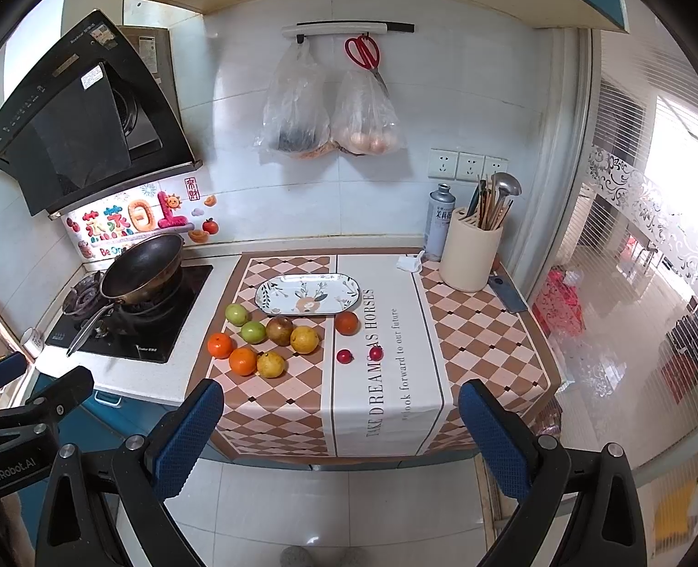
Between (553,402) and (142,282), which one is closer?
(142,282)

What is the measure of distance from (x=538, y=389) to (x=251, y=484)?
1.164 meters

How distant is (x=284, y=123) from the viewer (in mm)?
569

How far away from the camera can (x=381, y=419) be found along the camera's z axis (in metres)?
0.523

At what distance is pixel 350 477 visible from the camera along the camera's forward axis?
100.8 cm

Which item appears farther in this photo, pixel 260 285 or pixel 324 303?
pixel 260 285

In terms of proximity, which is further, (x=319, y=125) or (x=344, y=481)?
(x=344, y=481)

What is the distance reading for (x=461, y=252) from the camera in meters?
0.699

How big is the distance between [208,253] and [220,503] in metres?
1.071

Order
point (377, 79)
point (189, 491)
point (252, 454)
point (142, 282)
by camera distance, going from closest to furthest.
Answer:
point (377, 79) → point (252, 454) → point (142, 282) → point (189, 491)

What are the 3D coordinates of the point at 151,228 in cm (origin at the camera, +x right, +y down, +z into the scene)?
(-71.8, -21.3, 83.9)

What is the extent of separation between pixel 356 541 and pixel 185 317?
106.0 cm

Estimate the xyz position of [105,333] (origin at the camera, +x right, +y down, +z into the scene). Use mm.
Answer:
(-755, 144, 626)

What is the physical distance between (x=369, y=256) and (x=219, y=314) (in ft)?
1.592

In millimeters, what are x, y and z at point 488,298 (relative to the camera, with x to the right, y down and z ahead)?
(400, 38, 740)

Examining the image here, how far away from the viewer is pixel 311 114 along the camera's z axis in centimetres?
58.2

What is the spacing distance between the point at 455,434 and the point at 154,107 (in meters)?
1.096

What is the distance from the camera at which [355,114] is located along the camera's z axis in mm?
583

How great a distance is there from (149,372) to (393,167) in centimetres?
85.9

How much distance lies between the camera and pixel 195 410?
8.3 centimetres

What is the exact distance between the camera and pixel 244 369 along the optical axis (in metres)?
0.547

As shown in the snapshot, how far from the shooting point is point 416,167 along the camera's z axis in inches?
30.02

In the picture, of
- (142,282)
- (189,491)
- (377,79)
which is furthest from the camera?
(189,491)
